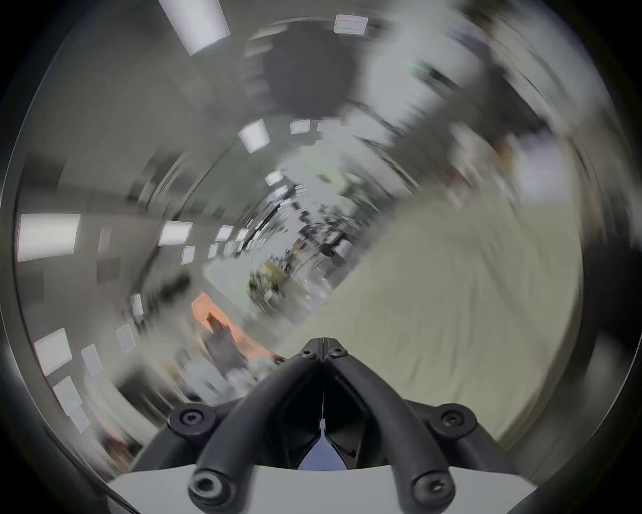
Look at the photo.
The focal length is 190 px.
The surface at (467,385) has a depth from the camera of 229 mm.
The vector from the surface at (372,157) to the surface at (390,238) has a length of 2392 mm.
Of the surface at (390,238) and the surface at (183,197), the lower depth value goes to the surface at (390,238).
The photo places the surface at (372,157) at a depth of 2863 mm.
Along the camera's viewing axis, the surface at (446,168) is 882 mm out.
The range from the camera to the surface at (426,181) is 1134 mm.
